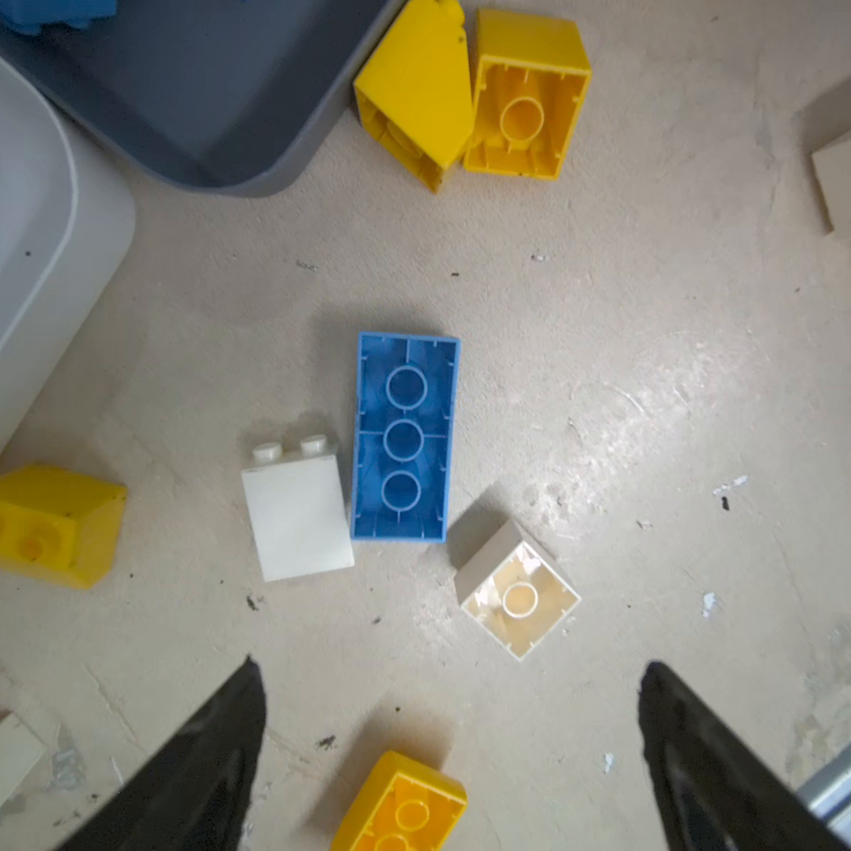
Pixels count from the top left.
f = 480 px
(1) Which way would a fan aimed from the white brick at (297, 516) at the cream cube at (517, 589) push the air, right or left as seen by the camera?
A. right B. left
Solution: A. right
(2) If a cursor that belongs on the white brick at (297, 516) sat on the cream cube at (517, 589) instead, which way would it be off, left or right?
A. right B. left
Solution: A. right
